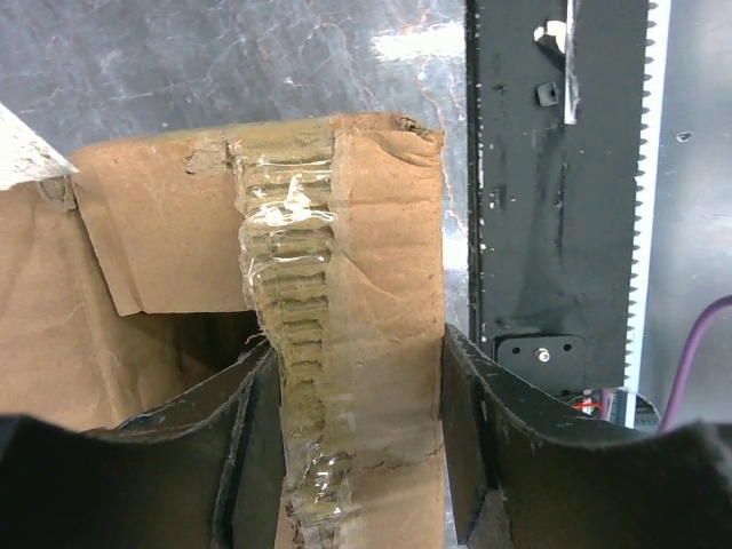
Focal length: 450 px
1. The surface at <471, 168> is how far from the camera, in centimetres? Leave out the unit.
32.7
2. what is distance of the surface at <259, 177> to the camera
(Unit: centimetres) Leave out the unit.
11.7
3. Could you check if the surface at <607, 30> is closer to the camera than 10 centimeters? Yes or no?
No.
